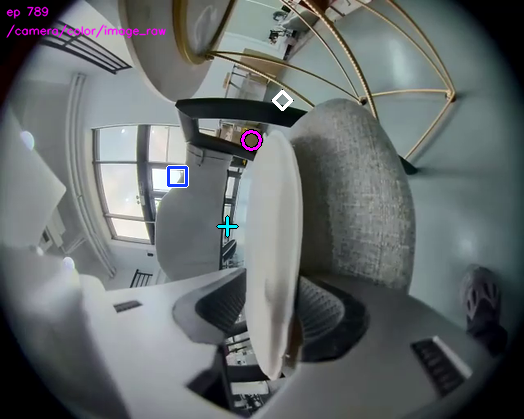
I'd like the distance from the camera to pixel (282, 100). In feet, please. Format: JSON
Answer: {"answer_ft": 4.2}
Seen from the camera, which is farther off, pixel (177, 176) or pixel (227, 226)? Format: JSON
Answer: {"answer": "pixel (227, 226)"}
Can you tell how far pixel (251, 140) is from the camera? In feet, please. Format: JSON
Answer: {"answer_ft": 6.2}
